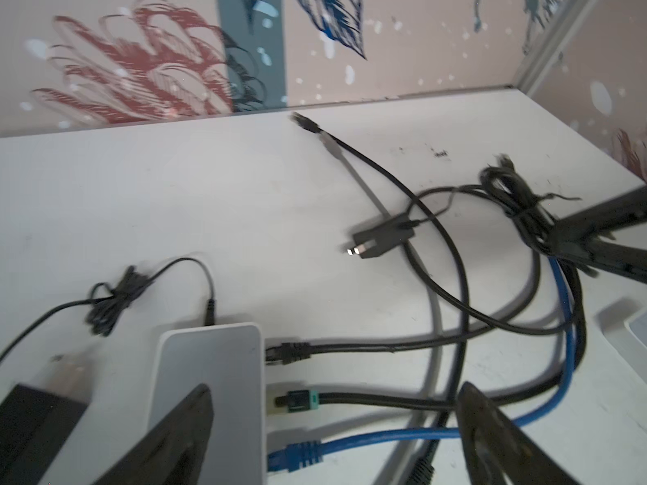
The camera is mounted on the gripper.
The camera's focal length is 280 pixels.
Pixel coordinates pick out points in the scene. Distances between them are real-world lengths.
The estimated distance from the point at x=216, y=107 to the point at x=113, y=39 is 0.129 m.
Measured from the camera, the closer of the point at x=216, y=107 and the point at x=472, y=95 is the point at x=216, y=107.
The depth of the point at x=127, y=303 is 0.197 m.
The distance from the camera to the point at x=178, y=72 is 0.370 m.
